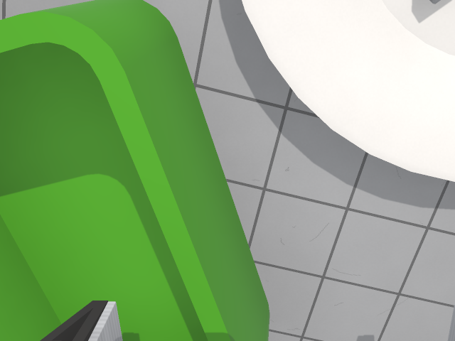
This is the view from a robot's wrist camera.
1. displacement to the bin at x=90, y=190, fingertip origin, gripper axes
left 7.6 cm, then up 1.3 cm, then forward 5.9 cm
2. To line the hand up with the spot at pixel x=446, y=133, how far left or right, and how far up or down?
right 5.5 cm, then up 4.2 cm
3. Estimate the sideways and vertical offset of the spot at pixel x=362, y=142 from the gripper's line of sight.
right 2.6 cm, then up 4.0 cm
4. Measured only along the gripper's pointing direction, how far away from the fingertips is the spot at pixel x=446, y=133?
around 4.7 cm
